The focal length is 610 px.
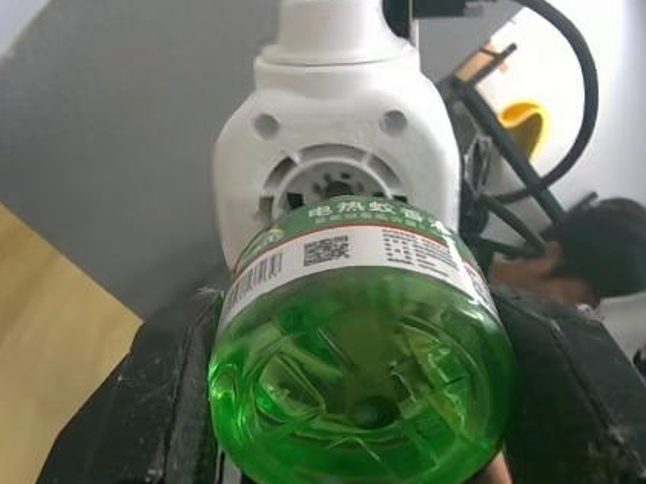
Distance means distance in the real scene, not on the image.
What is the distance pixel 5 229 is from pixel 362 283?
0.516 meters

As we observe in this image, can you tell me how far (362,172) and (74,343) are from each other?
15.71 inches

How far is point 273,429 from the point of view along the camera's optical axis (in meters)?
0.084

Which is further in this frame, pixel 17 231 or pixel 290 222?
pixel 17 231

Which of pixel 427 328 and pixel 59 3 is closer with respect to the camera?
pixel 427 328

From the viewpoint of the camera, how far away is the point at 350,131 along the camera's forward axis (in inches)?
5.34

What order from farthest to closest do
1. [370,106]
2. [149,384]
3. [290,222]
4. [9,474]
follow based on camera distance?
1. [9,474]
2. [370,106]
3. [290,222]
4. [149,384]

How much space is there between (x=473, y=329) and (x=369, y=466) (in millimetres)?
26

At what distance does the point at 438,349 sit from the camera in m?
0.079

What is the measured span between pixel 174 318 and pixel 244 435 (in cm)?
1.9

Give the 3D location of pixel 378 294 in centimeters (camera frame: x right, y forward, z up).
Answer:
(0.7, 7.6, -0.7)

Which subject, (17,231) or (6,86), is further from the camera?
(6,86)

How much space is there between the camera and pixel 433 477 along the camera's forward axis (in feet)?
0.281

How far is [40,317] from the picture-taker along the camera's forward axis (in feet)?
1.502

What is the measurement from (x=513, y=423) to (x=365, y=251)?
0.103ft

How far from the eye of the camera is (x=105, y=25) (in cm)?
67.9

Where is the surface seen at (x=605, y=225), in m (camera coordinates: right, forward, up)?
(0.407, 0.891, 0.024)

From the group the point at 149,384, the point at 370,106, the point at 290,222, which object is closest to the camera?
the point at 149,384

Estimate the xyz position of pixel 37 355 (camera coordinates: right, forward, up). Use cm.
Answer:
(-20.4, 42.5, -8.1)

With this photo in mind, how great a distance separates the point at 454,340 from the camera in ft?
0.256

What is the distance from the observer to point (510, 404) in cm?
8.1

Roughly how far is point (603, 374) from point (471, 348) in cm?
1.6

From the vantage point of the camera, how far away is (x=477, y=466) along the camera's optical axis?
8.5 centimetres
